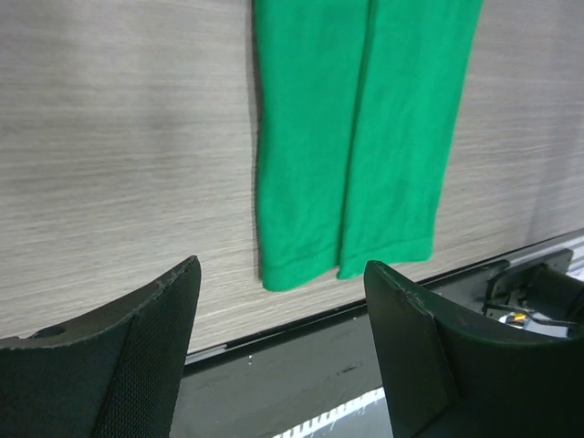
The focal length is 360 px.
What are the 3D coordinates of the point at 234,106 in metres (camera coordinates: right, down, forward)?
(-0.035, -0.069, 0.215)

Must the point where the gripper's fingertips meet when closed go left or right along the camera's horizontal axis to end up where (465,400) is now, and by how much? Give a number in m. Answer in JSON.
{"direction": "right", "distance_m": 0.036}

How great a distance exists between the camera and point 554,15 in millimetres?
338

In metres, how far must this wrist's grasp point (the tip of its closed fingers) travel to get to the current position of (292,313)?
0.159

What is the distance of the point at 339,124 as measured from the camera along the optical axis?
0.830 ft

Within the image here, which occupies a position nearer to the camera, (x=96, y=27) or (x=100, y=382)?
(x=100, y=382)

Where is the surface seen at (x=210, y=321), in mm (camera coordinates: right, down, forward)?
(-60, 73, 258)

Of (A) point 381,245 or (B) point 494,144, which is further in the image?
(B) point 494,144

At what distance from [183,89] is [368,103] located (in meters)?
0.131

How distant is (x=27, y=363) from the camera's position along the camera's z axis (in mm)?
49

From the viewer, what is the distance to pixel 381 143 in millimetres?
278

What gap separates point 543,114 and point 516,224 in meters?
0.130

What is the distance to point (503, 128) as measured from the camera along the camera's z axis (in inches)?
14.08

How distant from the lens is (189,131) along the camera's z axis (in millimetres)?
207

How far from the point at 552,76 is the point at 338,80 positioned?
28.0 cm

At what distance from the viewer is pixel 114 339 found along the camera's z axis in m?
0.073

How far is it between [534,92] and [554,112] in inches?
2.17

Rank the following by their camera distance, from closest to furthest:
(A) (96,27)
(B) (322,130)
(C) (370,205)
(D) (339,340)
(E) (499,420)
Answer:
(E) (499,420)
(A) (96,27)
(B) (322,130)
(C) (370,205)
(D) (339,340)

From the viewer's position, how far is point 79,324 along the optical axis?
8.0 cm

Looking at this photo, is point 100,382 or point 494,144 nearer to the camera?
point 100,382

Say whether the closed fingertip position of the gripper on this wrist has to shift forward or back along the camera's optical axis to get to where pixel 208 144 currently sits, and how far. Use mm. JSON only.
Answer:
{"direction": "forward", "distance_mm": 66}

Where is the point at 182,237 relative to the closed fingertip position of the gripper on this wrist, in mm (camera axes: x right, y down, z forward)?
(-67, -8, 77)

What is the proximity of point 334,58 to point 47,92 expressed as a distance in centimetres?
16.4

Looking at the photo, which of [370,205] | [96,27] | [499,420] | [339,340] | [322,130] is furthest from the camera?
[339,340]

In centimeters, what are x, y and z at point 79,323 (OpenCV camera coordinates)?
(-4.9, 2.3, 8.1)

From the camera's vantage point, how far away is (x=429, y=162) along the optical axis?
0.313m

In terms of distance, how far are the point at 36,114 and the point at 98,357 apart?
15.3 cm
